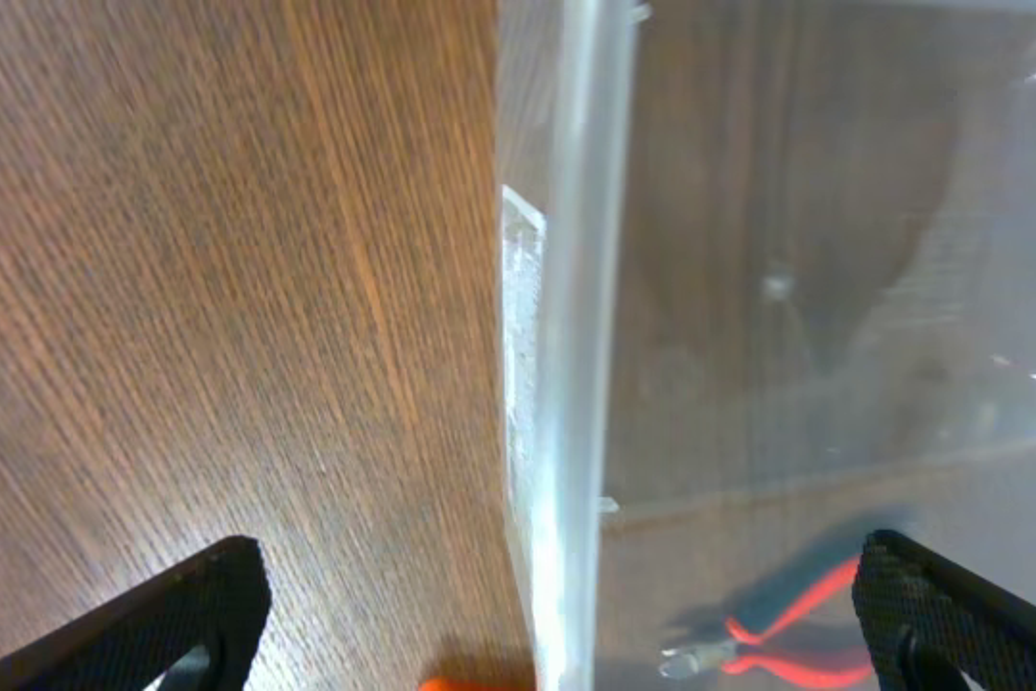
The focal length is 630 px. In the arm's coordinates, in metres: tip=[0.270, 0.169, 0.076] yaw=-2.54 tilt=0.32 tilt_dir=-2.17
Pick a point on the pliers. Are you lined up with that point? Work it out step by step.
Pliers: at (825, 663)
Spot straight below the gripper: (468, 363)
Gap right in the picture ≈ 0.147 m
Gap up in the picture ≈ -0.150 m
Picture right, in the arm's axes = (cos(yaw), sin(yaw)) = (cos(-2.54), sin(-2.54)) = (-0.824, -0.566)
Picture up, in the arm's axes = (-sin(yaw), cos(yaw)) = (0.566, -0.824)
Move = gap right × picture right + gap up × picture up = 0.147 × (-0.824, -0.566) + (-0.150) × (0.566, -0.824) = (-0.206, 0.040) m
Target = tip + move = (0.270, 0.169) + (-0.206, 0.040) = (0.064, 0.209) m
Length of the move = √((-0.206)² + 0.040²) = 0.210 m
Lined up (within 0.02 m)? 0.210 ≥ 0.02, so no
